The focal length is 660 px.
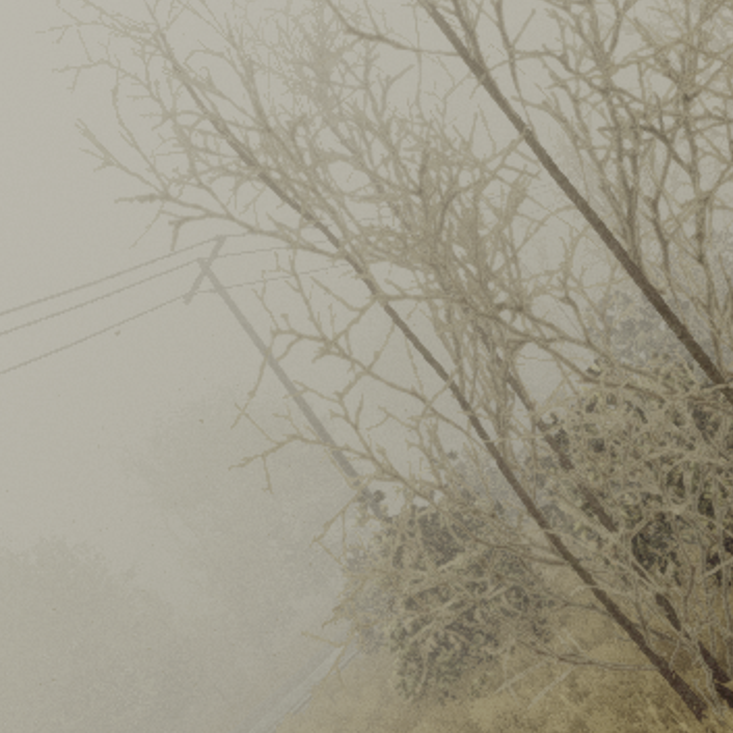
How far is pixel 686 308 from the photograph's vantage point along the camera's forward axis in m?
17.3

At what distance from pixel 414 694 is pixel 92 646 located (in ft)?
80.5

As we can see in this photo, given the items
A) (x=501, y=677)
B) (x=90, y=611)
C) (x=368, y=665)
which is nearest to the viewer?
(x=501, y=677)

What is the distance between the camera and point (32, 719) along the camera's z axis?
30496mm

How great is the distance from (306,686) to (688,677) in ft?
62.1

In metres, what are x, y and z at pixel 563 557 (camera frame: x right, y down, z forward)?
(2.06, 2.02, 6.98)

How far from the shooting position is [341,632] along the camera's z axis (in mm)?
30588

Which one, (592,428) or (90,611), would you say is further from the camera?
(90,611)

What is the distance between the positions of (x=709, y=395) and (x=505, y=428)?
3638mm

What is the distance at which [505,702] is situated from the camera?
9.25 m

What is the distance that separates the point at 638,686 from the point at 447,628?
13.6 ft

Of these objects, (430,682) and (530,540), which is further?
(430,682)

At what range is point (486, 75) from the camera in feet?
19.2

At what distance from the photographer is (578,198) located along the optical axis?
563 cm

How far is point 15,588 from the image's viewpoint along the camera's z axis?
31.5 meters

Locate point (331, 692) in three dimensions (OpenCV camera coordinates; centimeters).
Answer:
(-104, 947, 1901)

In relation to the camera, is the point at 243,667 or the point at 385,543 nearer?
the point at 385,543

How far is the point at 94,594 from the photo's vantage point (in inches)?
1259

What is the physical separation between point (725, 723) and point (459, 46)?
6662mm

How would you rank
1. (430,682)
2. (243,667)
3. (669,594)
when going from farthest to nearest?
1. (243,667)
2. (430,682)
3. (669,594)

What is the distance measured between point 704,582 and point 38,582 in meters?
33.4

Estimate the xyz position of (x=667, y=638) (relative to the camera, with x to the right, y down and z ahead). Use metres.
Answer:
(3.14, 2.85, 6.94)
